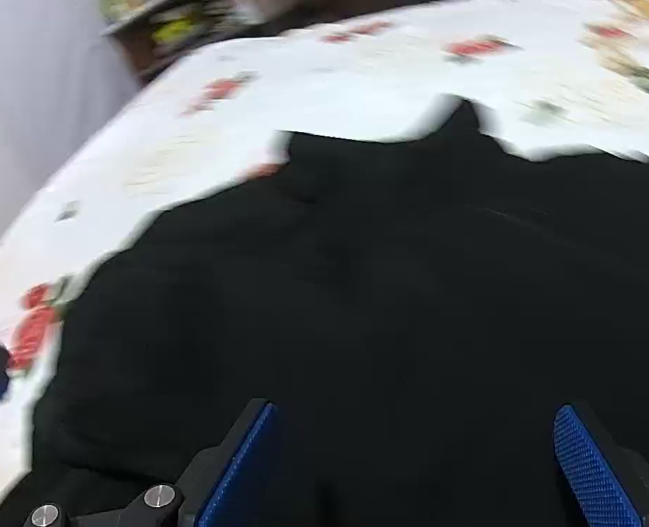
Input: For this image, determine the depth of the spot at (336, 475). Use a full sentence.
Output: The spot at (336, 475) has a depth from the camera of 17.4 centimetres.
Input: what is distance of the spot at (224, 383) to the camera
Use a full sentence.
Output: The camera sees the spot at (224, 383) at a depth of 24.2 centimetres.
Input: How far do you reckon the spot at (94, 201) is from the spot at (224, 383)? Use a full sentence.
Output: The straight-line distance between the spot at (94, 201) and the spot at (224, 383) is 51.7 centimetres.
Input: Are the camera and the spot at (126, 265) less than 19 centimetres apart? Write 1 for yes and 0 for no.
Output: 0
